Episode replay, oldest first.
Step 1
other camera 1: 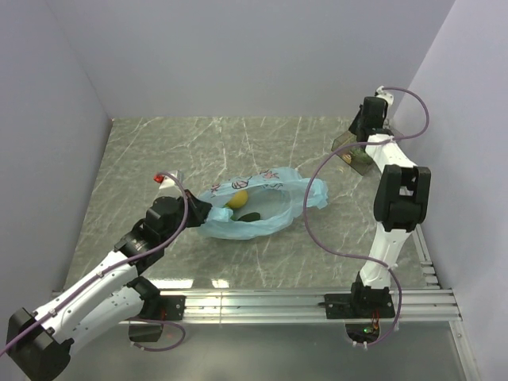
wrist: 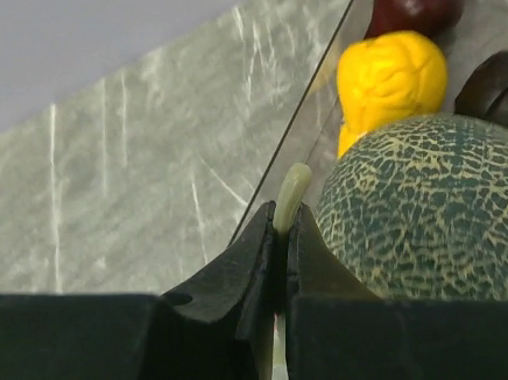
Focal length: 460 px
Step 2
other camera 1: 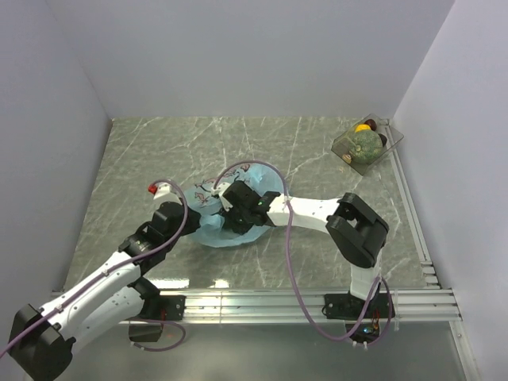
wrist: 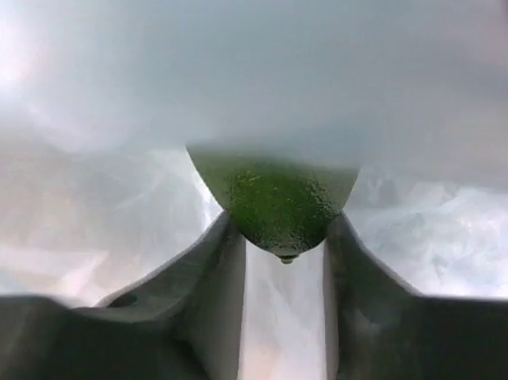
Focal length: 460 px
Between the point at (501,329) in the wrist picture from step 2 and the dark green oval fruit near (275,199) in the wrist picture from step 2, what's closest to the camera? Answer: point at (501,329) in the wrist picture from step 2
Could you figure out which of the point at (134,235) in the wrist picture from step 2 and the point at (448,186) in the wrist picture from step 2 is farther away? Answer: point at (134,235) in the wrist picture from step 2
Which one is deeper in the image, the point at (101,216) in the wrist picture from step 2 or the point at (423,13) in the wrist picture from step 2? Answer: point at (101,216) in the wrist picture from step 2
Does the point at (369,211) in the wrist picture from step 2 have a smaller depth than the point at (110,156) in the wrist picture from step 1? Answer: yes
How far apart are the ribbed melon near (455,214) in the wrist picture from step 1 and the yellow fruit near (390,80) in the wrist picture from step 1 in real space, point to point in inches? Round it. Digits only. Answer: 4
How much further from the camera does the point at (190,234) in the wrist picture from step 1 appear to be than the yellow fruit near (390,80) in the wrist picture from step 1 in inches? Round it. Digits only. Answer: 4
